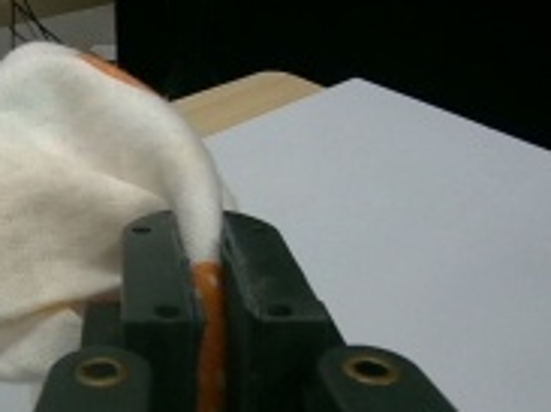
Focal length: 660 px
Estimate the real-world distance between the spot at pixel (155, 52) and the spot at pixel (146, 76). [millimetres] 65
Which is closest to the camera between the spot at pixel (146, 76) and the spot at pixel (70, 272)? spot at pixel (70, 272)
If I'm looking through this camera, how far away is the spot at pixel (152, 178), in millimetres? 121
